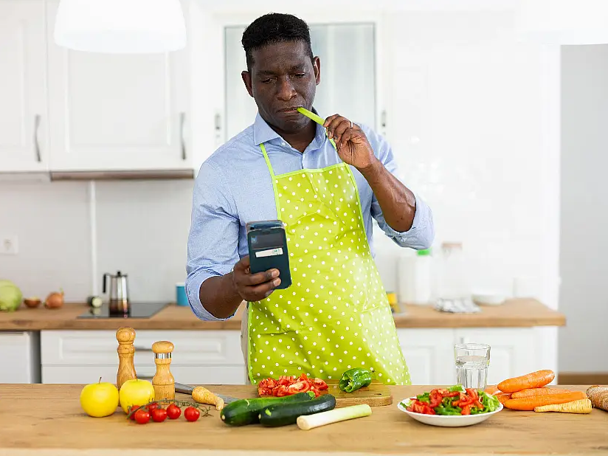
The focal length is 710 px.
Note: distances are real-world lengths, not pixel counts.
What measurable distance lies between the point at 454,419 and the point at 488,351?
26cm

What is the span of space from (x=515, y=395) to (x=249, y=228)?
680mm

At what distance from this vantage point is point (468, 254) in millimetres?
3433

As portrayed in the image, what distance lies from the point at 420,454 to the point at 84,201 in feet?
8.63

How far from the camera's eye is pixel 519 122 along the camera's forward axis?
3.40m

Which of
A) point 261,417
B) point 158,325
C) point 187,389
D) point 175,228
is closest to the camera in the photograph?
point 261,417

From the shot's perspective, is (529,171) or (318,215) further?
(529,171)

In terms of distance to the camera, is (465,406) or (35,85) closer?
(465,406)

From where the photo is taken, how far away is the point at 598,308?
4.80m

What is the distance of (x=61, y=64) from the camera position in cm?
312

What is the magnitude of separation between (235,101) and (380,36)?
748mm

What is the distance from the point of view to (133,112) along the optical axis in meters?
3.11

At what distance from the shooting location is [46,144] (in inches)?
124

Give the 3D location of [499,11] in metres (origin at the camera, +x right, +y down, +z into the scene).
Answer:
(0.91, -1.02, 3.36)

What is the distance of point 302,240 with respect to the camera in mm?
1890

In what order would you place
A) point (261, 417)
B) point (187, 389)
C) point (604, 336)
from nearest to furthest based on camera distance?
point (261, 417) < point (187, 389) < point (604, 336)

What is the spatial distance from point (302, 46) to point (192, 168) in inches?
55.7

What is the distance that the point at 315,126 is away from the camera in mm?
2005

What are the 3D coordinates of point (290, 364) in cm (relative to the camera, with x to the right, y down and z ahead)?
(-4, 36, 187)

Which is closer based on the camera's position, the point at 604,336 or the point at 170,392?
the point at 170,392

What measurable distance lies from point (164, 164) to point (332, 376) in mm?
1583

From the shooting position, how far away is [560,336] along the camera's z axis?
4.79 meters

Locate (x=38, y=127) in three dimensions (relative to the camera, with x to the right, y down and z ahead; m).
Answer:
(-1.18, -0.45, 3.13)
